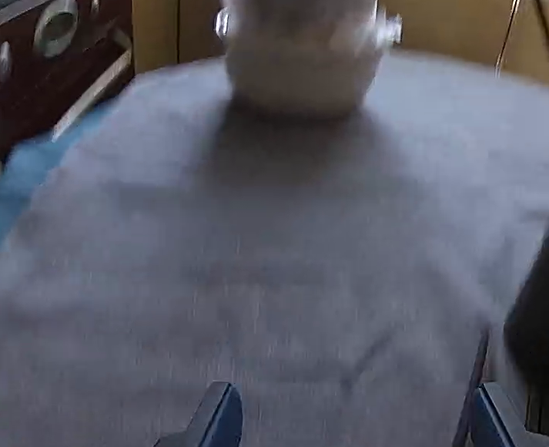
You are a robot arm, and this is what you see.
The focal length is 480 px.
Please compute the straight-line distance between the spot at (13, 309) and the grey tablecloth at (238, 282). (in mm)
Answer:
143 millimetres
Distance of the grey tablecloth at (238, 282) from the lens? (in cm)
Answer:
About 28.3 centimetres from the camera.
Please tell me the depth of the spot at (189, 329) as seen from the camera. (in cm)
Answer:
Approximately 25.3 centimetres.
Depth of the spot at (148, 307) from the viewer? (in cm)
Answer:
Around 26.5 centimetres.
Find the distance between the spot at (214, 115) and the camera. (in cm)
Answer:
It's about 46.3 centimetres away.
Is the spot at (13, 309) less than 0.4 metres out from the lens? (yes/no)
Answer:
yes
